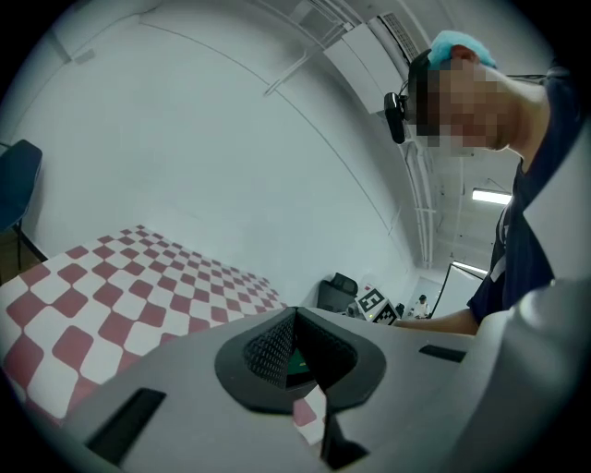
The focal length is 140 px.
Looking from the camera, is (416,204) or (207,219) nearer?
(207,219)

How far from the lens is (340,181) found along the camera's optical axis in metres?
1.329

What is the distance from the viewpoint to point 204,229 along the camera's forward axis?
80.9cm

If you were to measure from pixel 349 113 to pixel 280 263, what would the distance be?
5.954 ft

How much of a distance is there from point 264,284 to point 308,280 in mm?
536

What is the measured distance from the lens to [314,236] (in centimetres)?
129.0

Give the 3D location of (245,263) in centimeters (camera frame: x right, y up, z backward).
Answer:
(-37.4, -19.9, -100.0)

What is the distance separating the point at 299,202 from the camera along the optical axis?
1.136 meters

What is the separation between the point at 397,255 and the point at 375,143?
2.231 meters

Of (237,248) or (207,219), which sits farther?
(237,248)

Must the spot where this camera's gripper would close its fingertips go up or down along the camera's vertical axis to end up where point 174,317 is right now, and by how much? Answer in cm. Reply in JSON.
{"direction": "down", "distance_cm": 16.9}

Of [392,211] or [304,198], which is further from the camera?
[392,211]

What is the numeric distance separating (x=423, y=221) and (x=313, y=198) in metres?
2.407

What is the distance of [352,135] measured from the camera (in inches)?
51.38

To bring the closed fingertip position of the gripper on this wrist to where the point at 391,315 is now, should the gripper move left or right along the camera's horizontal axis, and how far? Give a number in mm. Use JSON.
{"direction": "right", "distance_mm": 192}

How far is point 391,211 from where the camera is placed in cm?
204.6

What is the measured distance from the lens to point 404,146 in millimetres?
1314

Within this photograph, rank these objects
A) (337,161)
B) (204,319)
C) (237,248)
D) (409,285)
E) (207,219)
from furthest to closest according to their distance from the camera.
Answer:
(409,285) → (337,161) → (237,248) → (207,219) → (204,319)

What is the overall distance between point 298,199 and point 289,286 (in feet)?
2.605

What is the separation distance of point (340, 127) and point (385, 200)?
1.293m

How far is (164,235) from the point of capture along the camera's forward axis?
67.6cm

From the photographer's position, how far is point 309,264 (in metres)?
1.332

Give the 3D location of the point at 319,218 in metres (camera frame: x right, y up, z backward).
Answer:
(0.221, 0.174, -1.274)

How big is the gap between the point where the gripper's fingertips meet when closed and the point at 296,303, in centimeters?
138.7

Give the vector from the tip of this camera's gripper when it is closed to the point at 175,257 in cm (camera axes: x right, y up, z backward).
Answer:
(-61.9, -5.0, -47.4)

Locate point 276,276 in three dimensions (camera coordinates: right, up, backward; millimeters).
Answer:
(-159, -338, -1162)

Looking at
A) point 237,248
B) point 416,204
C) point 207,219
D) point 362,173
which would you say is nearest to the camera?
point 207,219
